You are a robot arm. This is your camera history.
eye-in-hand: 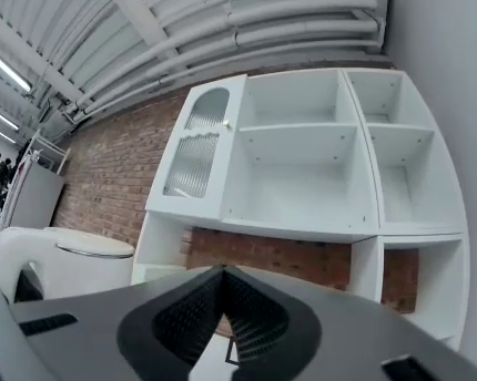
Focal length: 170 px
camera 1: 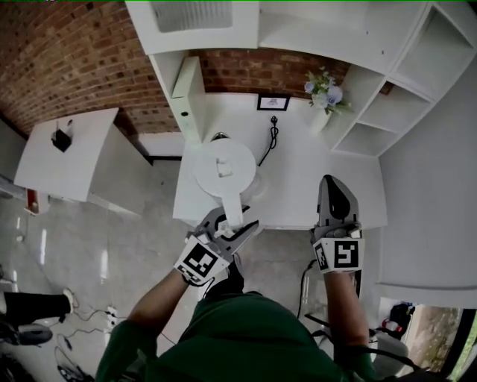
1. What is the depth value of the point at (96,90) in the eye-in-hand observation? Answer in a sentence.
The distance between the lens and the point at (96,90) in the eye-in-hand observation is 1.468 m.
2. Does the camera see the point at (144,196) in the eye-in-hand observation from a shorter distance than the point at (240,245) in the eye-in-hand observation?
No.
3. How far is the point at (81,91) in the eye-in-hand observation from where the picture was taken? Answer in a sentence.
The point at (81,91) in the eye-in-hand observation appears at a camera distance of 1.950 m.
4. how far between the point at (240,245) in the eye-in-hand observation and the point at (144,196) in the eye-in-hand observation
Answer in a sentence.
The point at (240,245) in the eye-in-hand observation and the point at (144,196) in the eye-in-hand observation sit about 0.750 m from each other.
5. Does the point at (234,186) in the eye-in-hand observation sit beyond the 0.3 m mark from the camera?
Yes.
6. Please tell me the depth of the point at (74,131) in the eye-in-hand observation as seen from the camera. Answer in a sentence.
Looking through the camera, the point at (74,131) in the eye-in-hand observation is about 2.499 m away.
